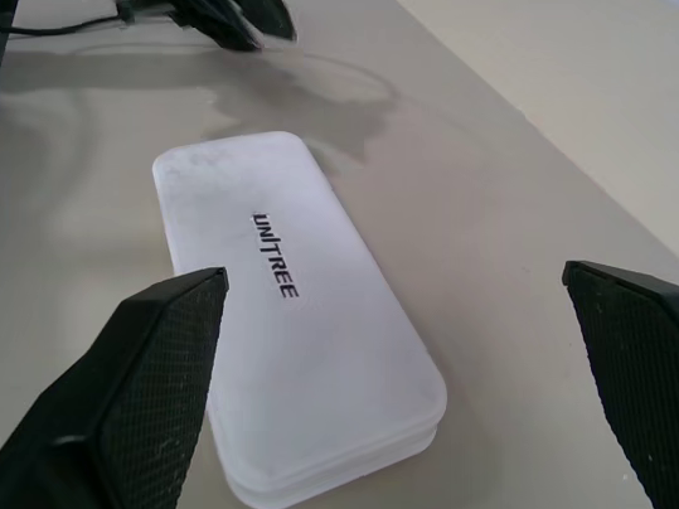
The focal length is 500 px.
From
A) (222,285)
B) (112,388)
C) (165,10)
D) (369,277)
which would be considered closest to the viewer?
(112,388)

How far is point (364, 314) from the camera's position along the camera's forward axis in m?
0.22

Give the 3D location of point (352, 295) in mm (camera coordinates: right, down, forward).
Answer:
(6, 19, 231)

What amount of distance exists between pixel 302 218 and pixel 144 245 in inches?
3.36

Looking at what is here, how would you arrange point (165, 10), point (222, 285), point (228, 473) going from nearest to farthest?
point (222, 285) → point (228, 473) → point (165, 10)

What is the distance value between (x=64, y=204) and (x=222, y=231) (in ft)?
0.33

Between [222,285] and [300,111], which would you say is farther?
[300,111]

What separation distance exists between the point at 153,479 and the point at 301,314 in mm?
155

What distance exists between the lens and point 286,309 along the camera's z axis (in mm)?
222

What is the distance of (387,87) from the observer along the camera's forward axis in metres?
0.41

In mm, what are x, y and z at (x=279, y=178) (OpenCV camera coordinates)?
(-35, -44, 289)

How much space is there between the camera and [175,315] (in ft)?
0.25

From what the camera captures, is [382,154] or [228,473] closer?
[228,473]

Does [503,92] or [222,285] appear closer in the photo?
[222,285]

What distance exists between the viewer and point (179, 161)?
0.966 feet

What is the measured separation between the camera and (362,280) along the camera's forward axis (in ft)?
0.78

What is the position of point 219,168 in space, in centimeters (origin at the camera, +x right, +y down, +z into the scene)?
(-7.0, -5.0, 29.2)

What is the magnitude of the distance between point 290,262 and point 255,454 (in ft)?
0.31

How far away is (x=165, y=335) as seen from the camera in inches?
2.82

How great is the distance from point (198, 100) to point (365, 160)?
140 mm

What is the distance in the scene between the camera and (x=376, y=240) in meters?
0.27

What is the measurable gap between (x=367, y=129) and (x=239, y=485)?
259mm

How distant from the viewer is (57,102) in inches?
14.04
